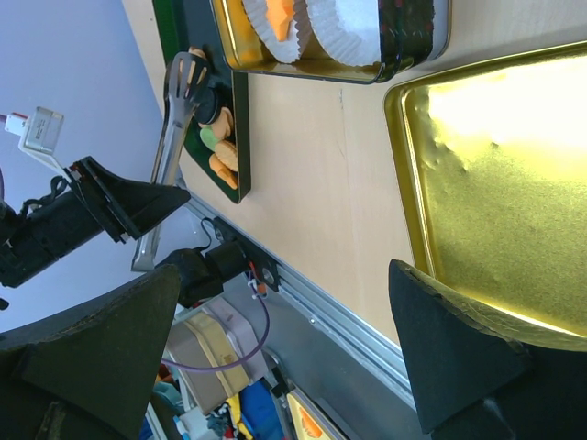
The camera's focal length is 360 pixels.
Q: How far back from the lens is the point at <536, 422> in cm? Number only.
A: 6.1
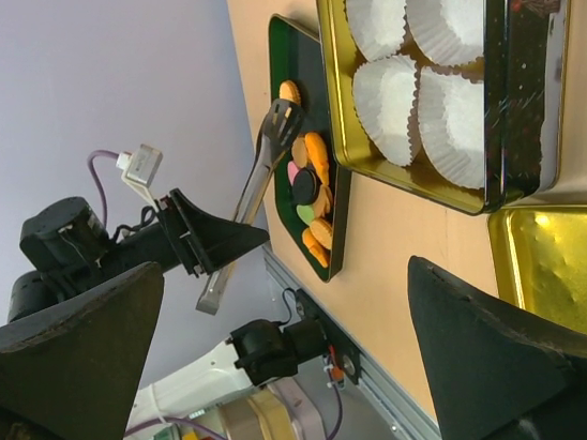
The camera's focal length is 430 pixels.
Q: How far back from the lens is the point at <555, 233> in cm? Number only.
A: 24.9
